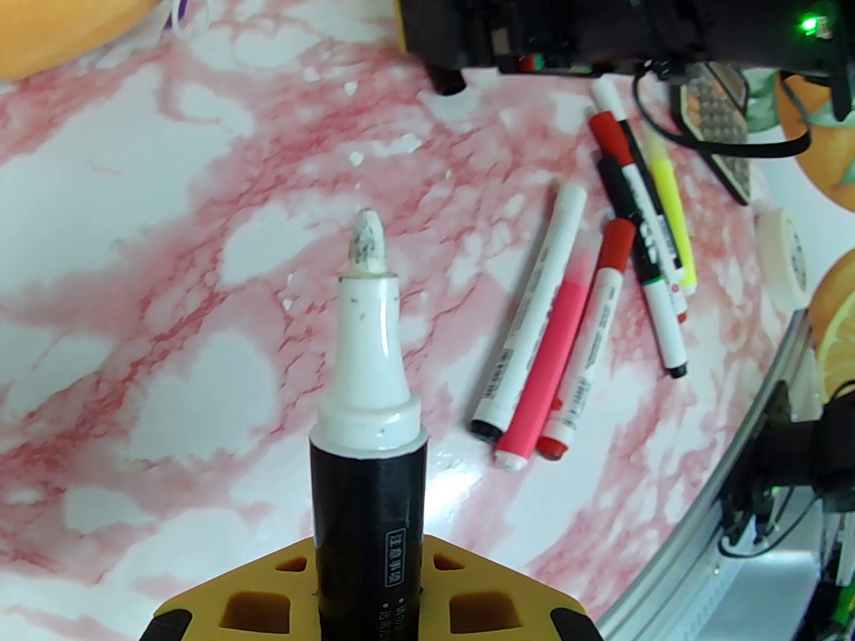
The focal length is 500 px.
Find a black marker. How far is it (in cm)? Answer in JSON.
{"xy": [366, 439], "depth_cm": 5.4}
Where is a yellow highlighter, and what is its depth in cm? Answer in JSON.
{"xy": [659, 163], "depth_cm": 30.1}
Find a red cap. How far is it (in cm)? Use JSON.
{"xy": [606, 129], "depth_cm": 27.4}
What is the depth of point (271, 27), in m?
0.20
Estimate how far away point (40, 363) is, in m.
0.14
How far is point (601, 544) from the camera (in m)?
0.23
